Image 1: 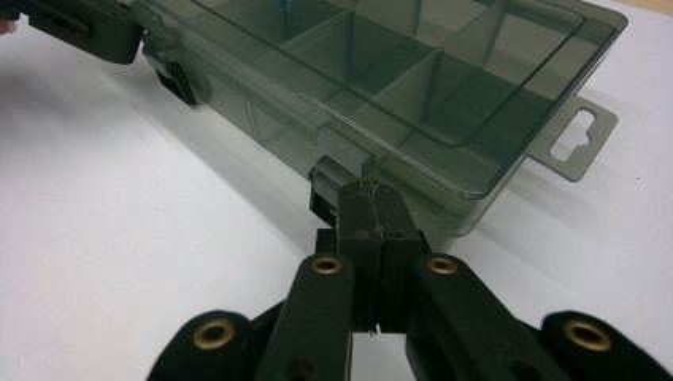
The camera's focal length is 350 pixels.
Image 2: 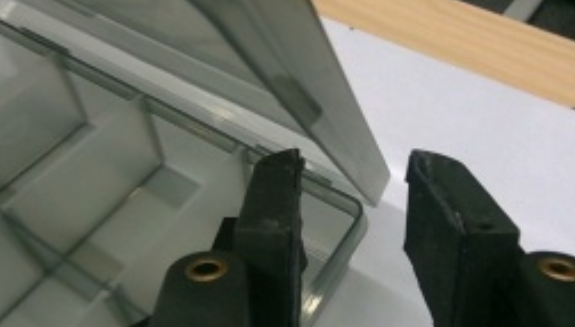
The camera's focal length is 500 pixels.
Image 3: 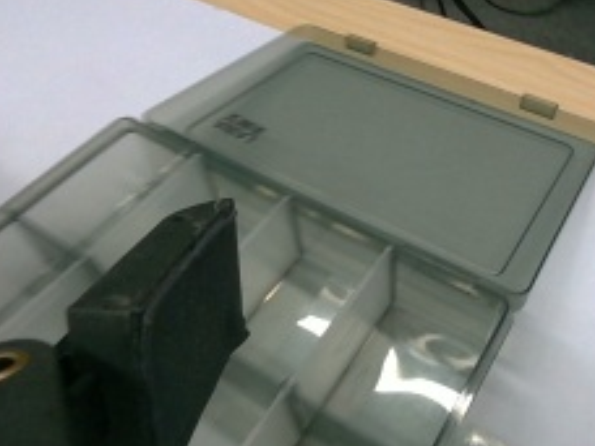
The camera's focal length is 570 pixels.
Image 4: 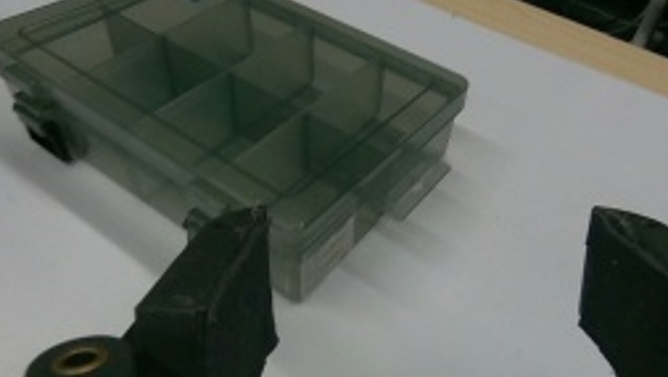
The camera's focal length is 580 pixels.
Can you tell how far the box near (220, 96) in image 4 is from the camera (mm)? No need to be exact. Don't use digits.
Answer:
Two hundred eighty-eight millimetres
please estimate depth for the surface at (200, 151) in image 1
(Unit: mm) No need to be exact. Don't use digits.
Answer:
One hundred sixty-four millimetres
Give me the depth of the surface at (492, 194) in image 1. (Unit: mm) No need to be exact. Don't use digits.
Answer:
Ninety-five millimetres
